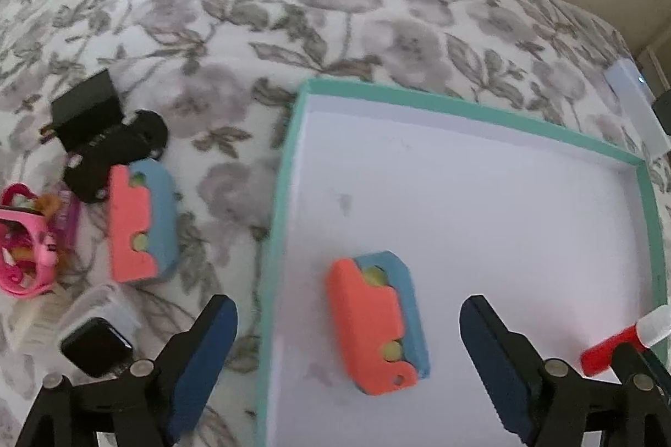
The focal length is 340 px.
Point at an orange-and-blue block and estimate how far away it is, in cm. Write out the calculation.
Pixel: (378, 325)
Opposite edges: (334, 333), (419, 313)
Apparent size = sqrt((419 - 334)**2 + (333 - 313)**2) = 87 px
Physical size ~ 4.1 cm
Distance = focal length * physical size / apparent size = 340 * 4.1 / 87 = 16.0 cm
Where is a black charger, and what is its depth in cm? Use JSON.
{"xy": [87, 108], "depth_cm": 15.7}
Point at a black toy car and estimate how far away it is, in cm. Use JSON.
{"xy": [120, 157], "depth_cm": 16.5}
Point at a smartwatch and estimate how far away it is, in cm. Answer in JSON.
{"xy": [95, 347], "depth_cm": 11.6}
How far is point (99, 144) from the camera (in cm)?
15.3
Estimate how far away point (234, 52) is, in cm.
21.7
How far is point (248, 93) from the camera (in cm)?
20.5
